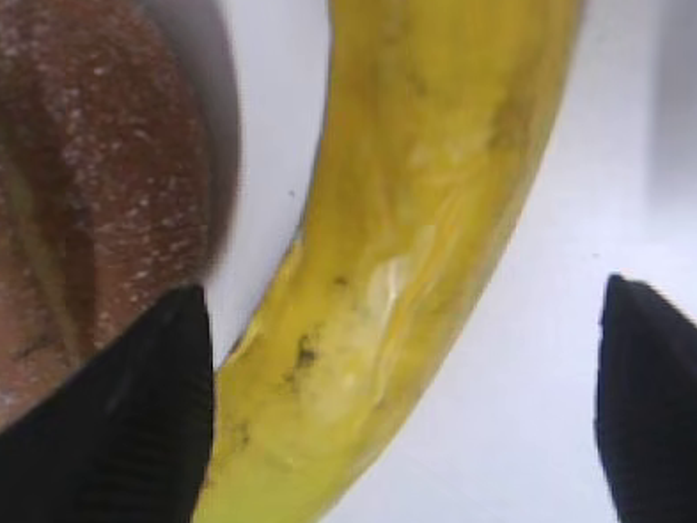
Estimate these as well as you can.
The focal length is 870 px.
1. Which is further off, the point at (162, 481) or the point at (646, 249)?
The point at (646, 249)
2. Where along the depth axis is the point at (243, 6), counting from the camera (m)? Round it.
Around 0.17 m
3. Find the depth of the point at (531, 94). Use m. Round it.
Around 0.12 m
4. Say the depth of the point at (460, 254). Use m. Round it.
Around 0.13 m
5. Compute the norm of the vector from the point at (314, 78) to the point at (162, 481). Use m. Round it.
Around 0.09 m
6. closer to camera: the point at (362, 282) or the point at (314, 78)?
The point at (362, 282)
